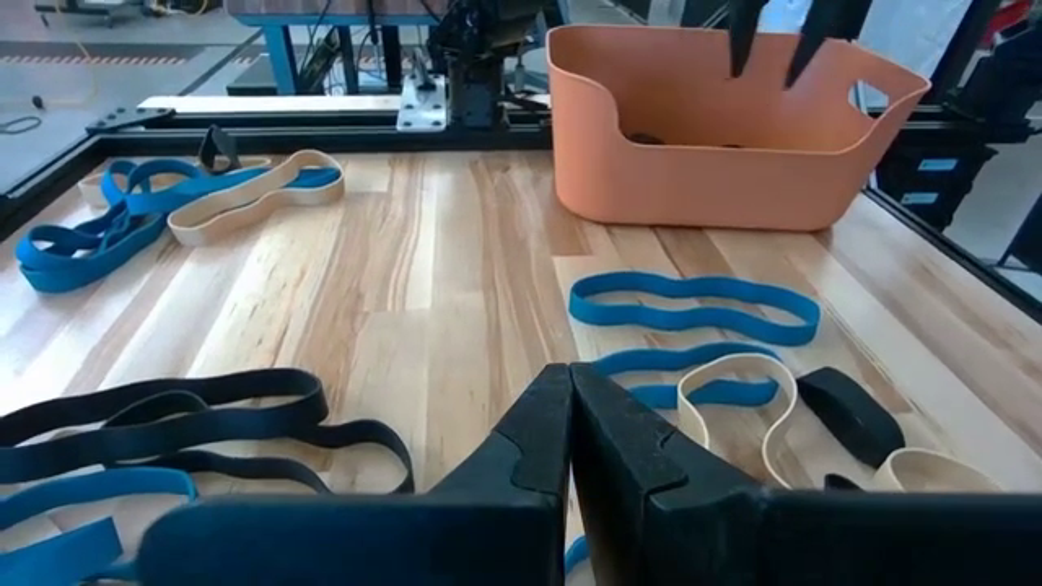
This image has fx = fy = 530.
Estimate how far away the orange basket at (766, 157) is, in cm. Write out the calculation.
Real size ≈ 25.3 cm
Edge pixels: (554, 121), (894, 135)
Size in the image = √((894 - 554)² + (135 - 121)²) = 340 px
Distance from the camera = focal length · real size / size in the image = 530 · 25.3 / 340 = 39.4 cm
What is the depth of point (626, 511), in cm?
6.7
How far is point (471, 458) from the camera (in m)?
0.067
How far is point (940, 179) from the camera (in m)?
0.615
